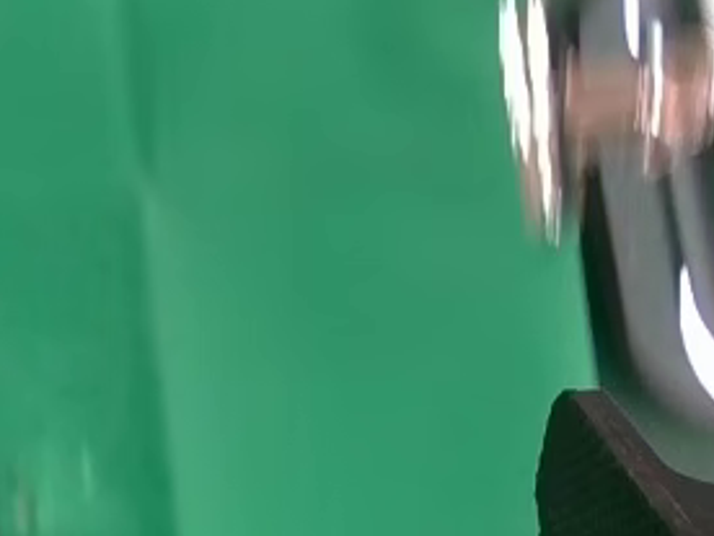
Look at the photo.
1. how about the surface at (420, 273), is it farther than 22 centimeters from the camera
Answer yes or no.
yes
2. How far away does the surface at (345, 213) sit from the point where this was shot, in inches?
Around 16.8 inches.
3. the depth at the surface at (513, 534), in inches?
I'd estimate 16.3 inches.
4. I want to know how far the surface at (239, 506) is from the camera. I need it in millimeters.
Roughly 399 millimeters.
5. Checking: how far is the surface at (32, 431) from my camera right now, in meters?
Somewhere near 0.391 meters.
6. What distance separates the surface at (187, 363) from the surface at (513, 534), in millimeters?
Just about 131 millimeters.
